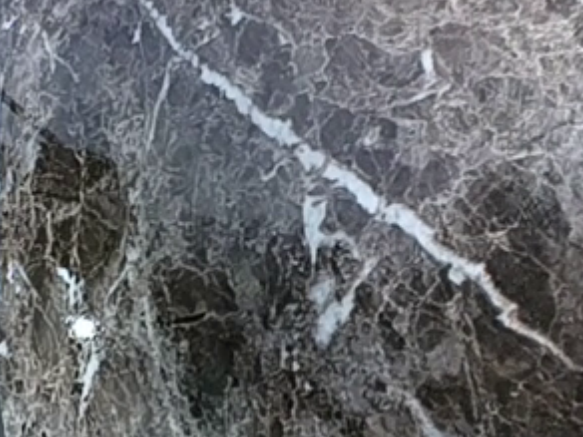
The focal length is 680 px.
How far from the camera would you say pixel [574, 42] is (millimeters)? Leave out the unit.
152

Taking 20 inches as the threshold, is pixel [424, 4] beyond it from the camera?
no

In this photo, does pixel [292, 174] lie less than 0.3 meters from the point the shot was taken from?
yes

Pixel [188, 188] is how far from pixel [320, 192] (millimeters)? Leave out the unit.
65

